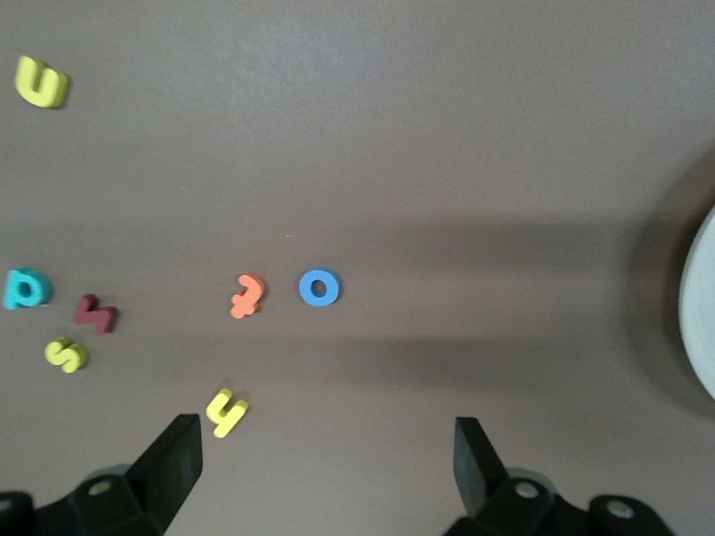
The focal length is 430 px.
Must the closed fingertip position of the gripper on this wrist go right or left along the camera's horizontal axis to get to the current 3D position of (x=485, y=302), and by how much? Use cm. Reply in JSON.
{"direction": "right", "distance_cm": 9.0}

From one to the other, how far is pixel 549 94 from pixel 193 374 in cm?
29.2

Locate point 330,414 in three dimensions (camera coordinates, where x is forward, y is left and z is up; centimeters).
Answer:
(30.8, 2.2, -10.3)

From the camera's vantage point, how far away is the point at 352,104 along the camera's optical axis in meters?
0.250

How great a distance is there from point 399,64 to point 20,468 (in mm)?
422

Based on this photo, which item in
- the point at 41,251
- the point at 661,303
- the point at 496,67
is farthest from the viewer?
the point at 41,251

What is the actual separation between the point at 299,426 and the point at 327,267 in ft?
0.401

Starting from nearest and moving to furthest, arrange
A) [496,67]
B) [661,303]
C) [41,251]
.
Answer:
[496,67]
[661,303]
[41,251]

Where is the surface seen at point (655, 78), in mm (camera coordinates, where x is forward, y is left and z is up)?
(230, -158, 103)

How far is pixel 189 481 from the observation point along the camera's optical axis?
0.457ft

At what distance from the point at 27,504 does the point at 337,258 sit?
194mm

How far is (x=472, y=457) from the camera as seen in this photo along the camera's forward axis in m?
0.123

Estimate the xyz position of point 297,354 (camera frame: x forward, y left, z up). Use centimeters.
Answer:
(29.7, 4.3, -5.8)

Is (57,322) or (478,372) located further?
(57,322)

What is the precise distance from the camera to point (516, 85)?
9.37 inches

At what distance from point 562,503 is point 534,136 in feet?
0.648

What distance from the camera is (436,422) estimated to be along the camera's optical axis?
0.987 feet

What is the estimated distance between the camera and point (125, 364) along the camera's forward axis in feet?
1.028

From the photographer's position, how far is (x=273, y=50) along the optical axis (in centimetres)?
24.6

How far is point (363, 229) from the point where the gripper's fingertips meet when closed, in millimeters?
136

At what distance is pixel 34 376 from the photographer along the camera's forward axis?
1.065 ft

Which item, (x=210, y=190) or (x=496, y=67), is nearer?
(x=496, y=67)

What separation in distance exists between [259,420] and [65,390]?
0.499 feet

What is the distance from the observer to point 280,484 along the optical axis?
12.94 inches

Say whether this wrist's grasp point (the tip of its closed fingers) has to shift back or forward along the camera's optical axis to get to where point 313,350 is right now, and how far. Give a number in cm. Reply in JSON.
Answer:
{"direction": "forward", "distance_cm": 13.1}

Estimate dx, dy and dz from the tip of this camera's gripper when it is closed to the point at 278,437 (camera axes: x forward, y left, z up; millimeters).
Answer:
(153, 49, -64)

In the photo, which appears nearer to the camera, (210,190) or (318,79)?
(318,79)
